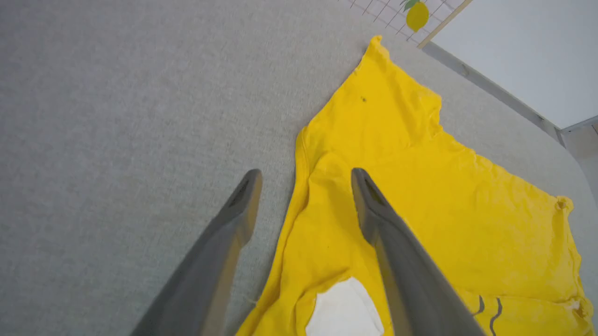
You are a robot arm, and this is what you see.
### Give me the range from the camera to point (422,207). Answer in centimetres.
~23.0cm

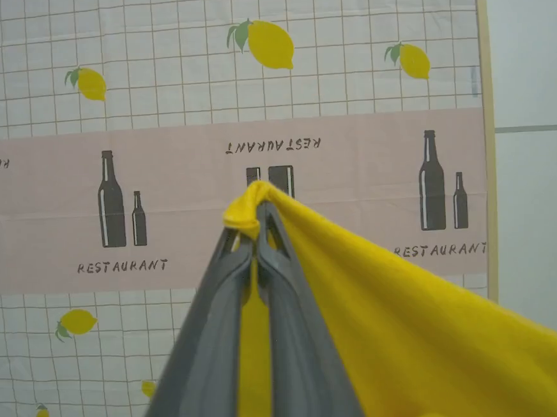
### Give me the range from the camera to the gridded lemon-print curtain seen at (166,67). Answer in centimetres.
~54.8cm

